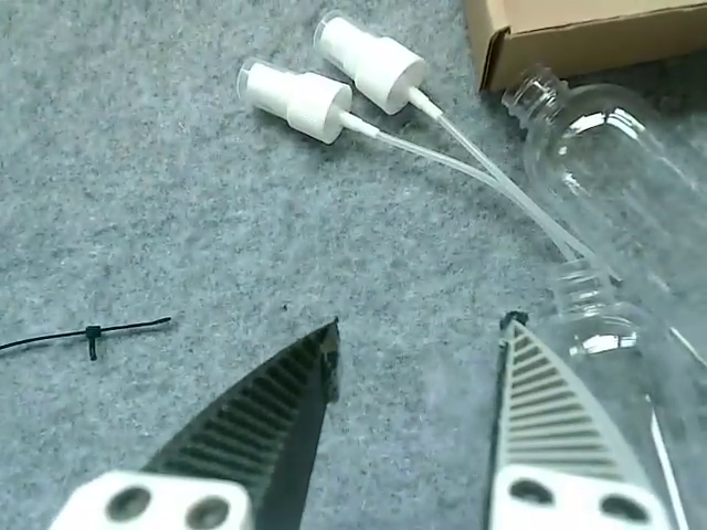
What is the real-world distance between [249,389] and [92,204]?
15.0 cm

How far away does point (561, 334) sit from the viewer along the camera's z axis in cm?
17.7

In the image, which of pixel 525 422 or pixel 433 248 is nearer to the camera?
pixel 525 422

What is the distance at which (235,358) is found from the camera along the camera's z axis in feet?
0.651

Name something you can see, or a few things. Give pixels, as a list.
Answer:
- black zip tie (90, 332)

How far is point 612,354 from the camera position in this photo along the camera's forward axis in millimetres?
157

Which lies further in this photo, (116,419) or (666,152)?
(116,419)

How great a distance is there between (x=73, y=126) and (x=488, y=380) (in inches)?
8.06

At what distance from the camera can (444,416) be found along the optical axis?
0.184m

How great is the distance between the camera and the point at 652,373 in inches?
6.84

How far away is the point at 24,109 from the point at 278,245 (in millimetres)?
137

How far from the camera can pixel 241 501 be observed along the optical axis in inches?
2.93

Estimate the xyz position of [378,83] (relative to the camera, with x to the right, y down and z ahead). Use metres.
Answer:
(0.009, -0.066, 0.181)

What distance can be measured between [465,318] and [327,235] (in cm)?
6.2

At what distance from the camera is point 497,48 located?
158mm

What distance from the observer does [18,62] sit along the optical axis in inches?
9.00

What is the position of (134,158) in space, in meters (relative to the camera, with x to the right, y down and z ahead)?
(-0.094, -0.046, 0.214)

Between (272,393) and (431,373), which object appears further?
(431,373)
